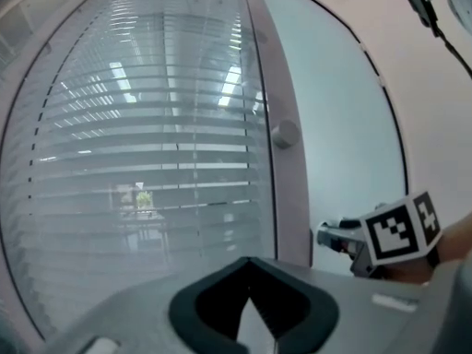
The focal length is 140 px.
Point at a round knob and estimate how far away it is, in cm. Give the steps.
Pixel: (285, 133)
Endpoints: (276, 126), (295, 144)
Size in the image = √((295 - 276)² + (144 - 126)²) = 26 px
True size ≈ 3.1 cm
Distance = focal length · true size / size in the image = 140 · 3.1 / 26 = 16.7 cm
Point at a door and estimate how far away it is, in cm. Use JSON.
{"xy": [339, 140], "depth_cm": 28.8}
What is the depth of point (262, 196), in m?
0.157
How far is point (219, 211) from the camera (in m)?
0.141
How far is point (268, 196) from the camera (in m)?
0.158
